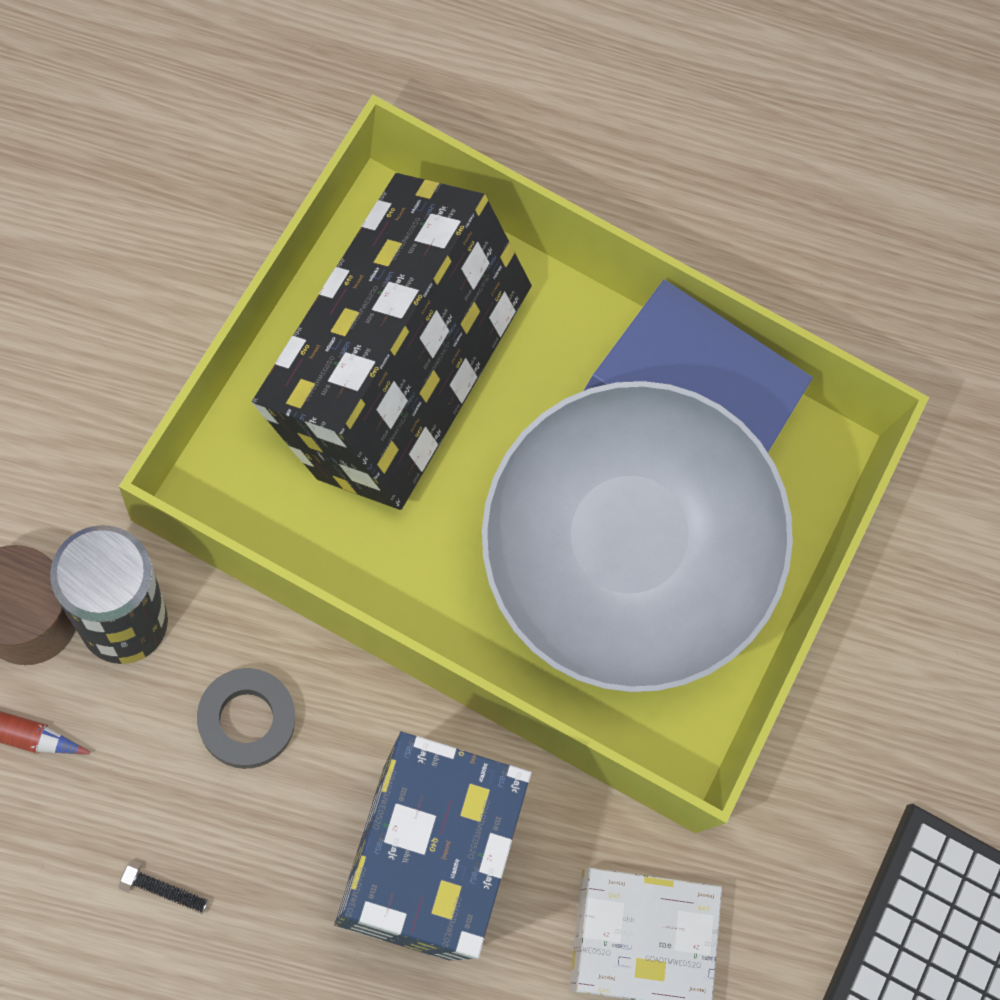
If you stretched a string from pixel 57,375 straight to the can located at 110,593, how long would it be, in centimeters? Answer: 22.4
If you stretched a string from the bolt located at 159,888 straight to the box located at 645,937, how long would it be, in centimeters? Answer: 28.5
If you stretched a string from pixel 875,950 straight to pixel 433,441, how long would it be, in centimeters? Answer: 40.8
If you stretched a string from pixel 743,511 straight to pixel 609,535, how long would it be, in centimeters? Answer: 8.1
